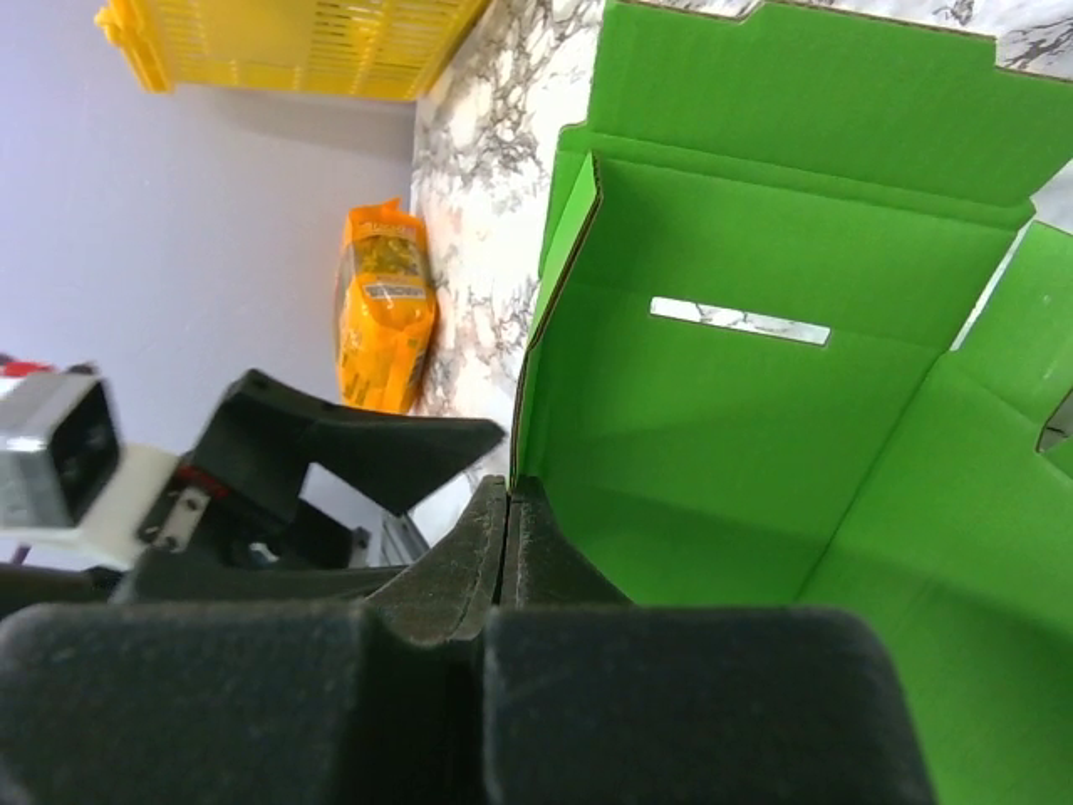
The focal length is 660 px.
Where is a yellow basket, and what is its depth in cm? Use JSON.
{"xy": [371, 49], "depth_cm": 51.5}
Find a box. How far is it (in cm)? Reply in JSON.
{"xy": [822, 175], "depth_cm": 12.4}
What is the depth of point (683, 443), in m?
0.155
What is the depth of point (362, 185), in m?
0.693
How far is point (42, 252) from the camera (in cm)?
60.0
